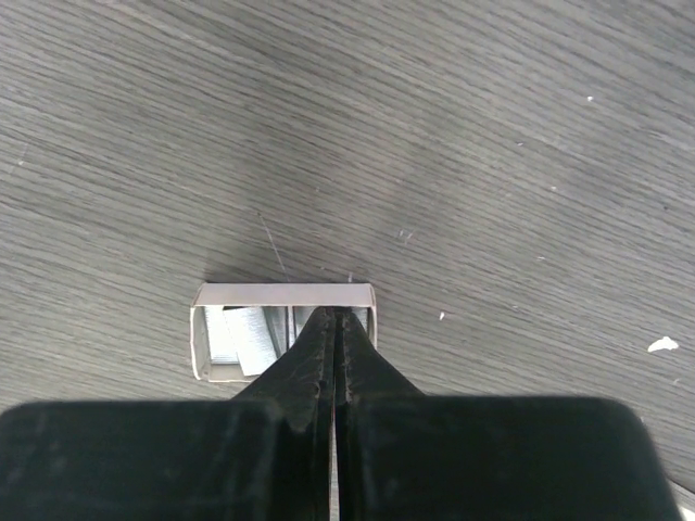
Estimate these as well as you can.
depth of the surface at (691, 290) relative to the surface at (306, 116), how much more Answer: 1.2 in
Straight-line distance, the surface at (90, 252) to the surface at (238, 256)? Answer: 1.8 in
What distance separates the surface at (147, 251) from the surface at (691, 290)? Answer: 7.1 in
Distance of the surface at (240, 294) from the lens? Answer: 5.9 in
